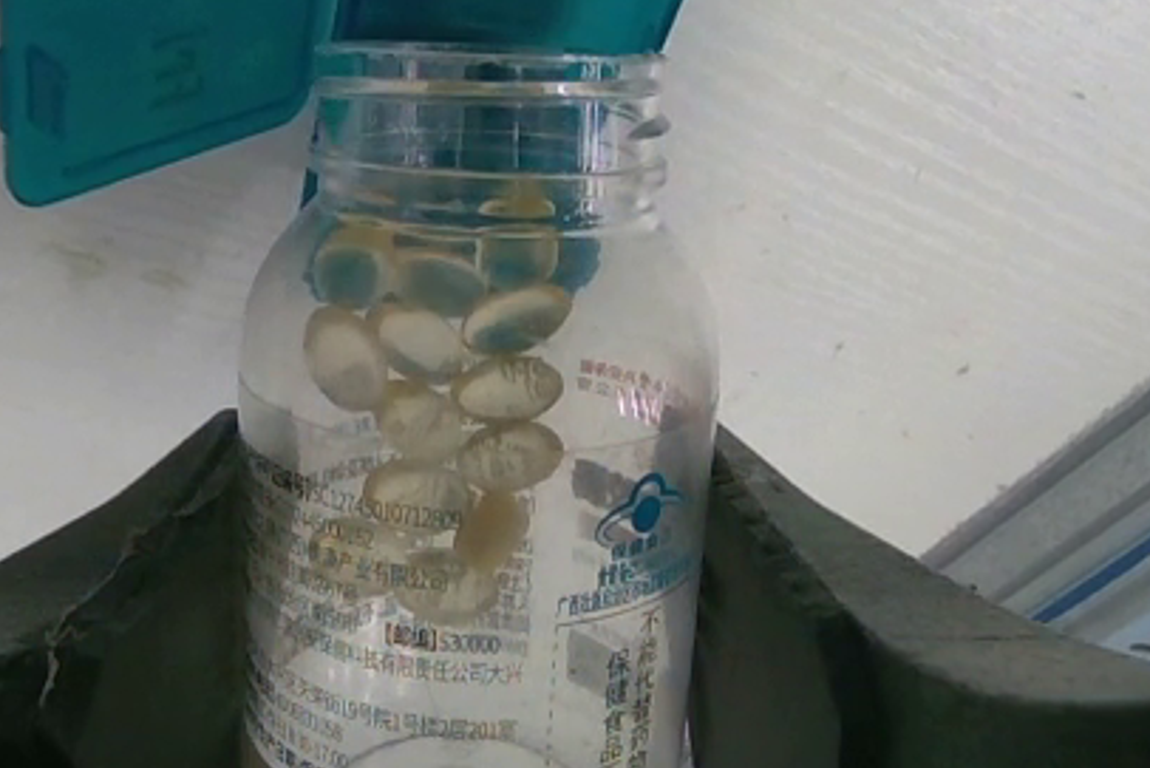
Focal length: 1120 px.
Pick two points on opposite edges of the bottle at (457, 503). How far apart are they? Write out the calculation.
Real size ≈ 4.5 cm
Opposite edges: (247, 503), (703, 503)
Size in pixels = 703 - 247 = 456 px
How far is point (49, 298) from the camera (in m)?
0.18
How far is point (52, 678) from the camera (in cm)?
6.8
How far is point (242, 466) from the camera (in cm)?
11.6
